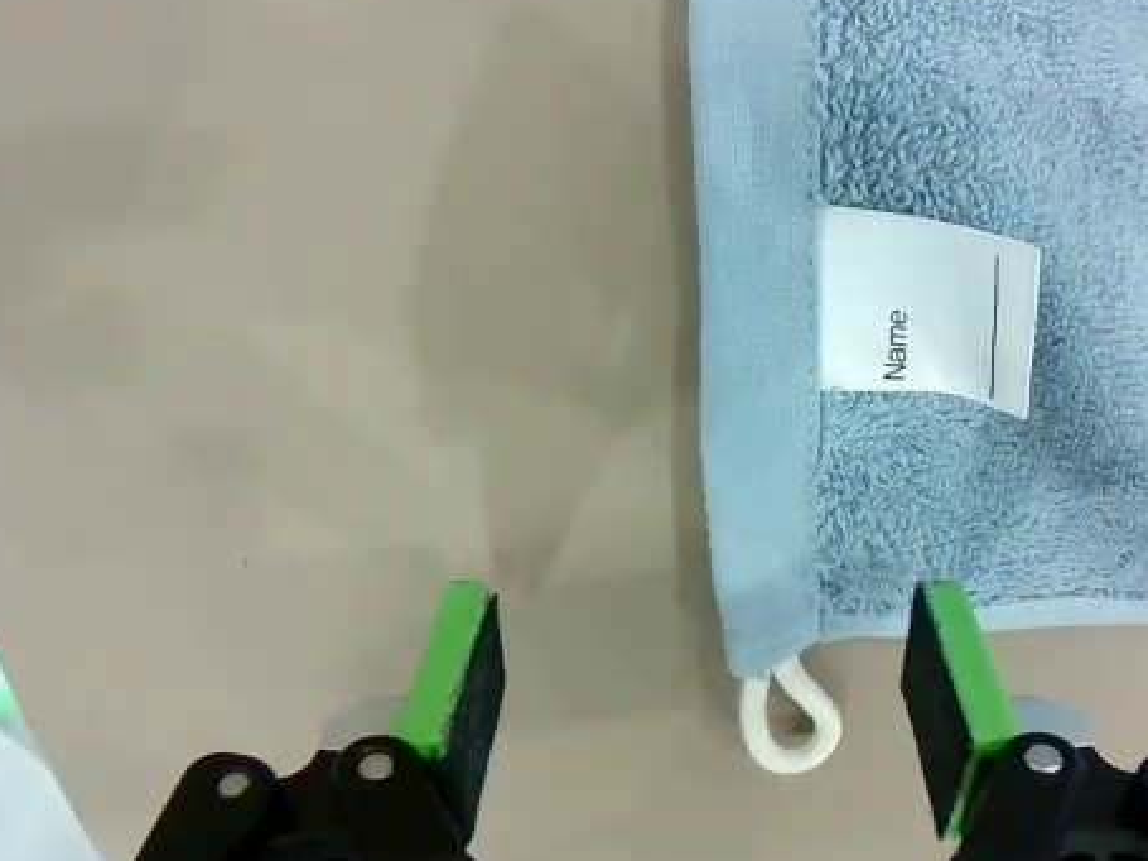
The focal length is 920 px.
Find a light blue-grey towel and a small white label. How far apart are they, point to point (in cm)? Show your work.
Light blue-grey towel: at (1134, 18), depth ≈ 12.2 cm
Small white label: at (927, 301), depth ≈ 13.9 cm
Offset across the image ≈ 5.4 cm
Depth offset = 13.9 - 12.2 = 1.7 cm
Straight-line distance = sqrt(offset across the image^2 + depth offset^2) = sqrt(5.4^2 + 1.7^2) = 5.7 cm
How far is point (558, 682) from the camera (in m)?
0.170
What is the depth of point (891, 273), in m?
0.138
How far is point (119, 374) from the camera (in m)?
0.143
